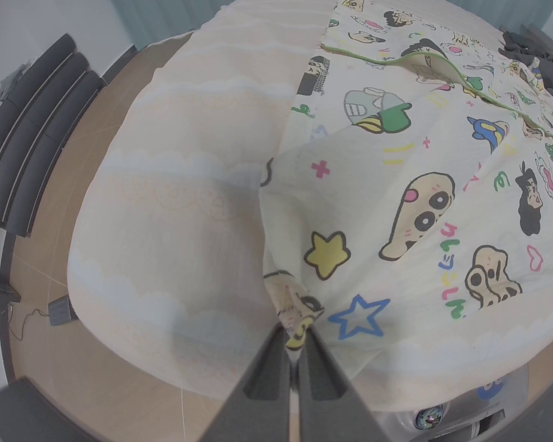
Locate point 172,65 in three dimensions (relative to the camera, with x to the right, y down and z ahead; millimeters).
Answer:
(-117, -170, 165)

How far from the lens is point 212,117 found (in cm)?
12.5

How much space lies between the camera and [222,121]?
0.124 m

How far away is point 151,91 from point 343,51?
0.186 metres

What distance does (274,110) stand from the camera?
124 millimetres

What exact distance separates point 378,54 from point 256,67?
119mm

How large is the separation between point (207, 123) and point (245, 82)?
46mm

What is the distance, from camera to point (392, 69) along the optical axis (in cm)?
12.7

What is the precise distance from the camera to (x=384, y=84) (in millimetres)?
121

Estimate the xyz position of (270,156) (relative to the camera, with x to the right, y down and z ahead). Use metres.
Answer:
(-0.004, -0.038, 0.113)

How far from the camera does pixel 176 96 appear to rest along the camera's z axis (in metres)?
0.137

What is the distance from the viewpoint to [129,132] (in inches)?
5.19

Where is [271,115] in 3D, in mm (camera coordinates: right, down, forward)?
(-4, -72, 123)

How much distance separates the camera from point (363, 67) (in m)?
0.129

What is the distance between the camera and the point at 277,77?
0.428 ft
